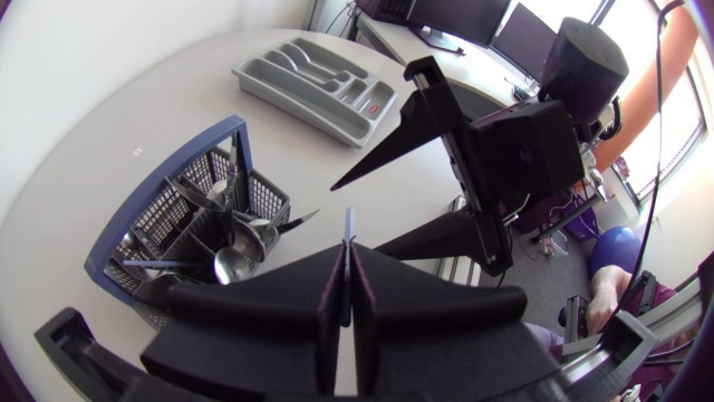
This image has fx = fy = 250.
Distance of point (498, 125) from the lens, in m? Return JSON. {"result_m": 0.127}
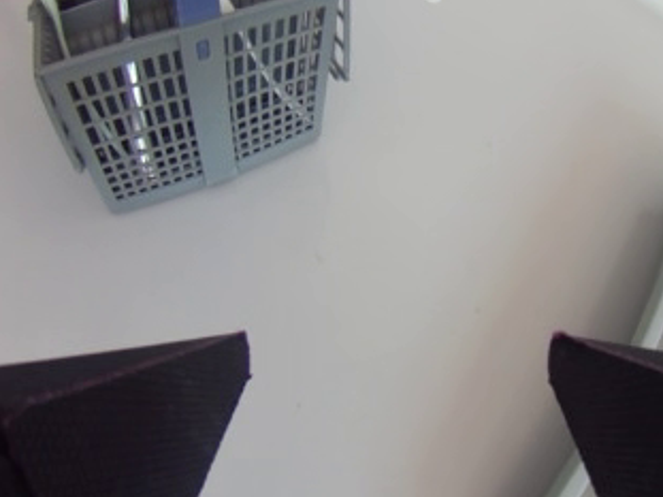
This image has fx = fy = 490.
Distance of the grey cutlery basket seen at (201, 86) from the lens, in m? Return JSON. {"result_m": 0.208}
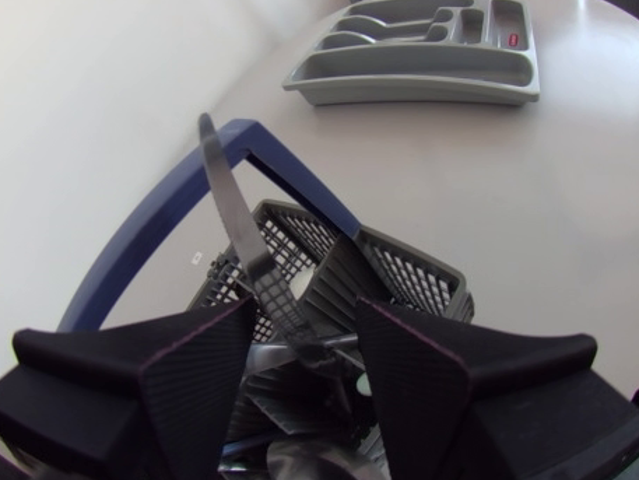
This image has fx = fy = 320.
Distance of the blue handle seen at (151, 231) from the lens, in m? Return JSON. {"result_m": 0.092}
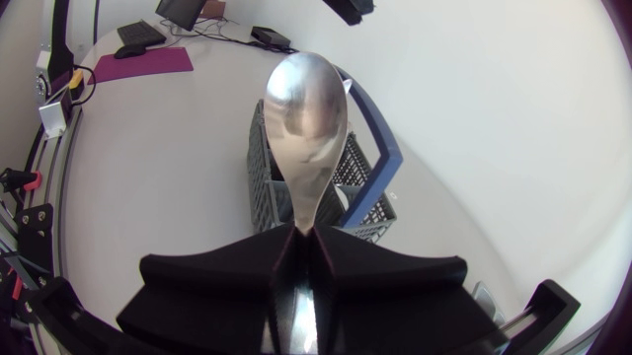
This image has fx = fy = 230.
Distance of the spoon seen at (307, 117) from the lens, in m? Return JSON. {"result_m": 0.093}
